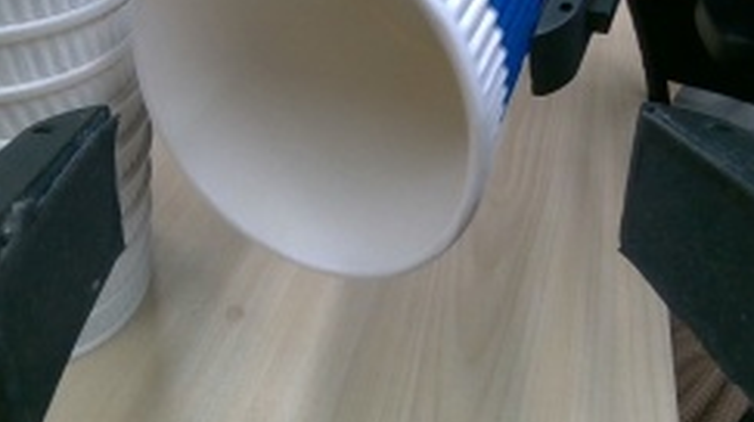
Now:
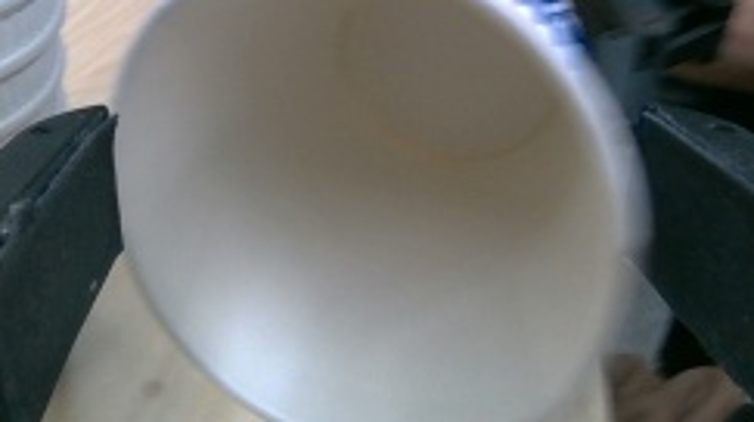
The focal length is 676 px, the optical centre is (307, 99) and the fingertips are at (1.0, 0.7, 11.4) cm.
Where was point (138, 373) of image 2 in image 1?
[221, 300]
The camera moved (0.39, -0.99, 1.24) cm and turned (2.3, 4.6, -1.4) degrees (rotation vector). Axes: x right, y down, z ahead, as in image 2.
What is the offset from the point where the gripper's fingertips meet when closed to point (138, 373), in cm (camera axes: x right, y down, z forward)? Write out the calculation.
In image 1: (221, 300)
Lens distortion: small
With the camera's turn undone = (221, 300) rotated by (-2.3, -4.6, 1.4) degrees = (158, 330)
Disparity in y = 330 - 373 = -43 px
Pixels from centre = 330 - 99 = 231 px
Depth = (focal length × move down - pixels from centre × move ahead) / disparity = (676 × (-0.99) - 231 × 1.24) / (-43) = (-669.24 - 286.44) / (-43) = -955.68 / (-43) = 22.2 cm
Right of the camera = (x - centre x) × depth / focal length = (138 - 307) × 22.2 / 676 = -5.5 cm
Down from the camera = (y - centre y) × depth / focal length = (373 - 99) × 22.2 / 676 = 9.0 cm
From the fingertips = (right, down, depth) - fingertips = (-5.5, 9.0, 22.2) - (1.0, 0.7, 11.4) = (-6.5, 8.3, 10.8) cm
Is that point where the fingertips would close? no
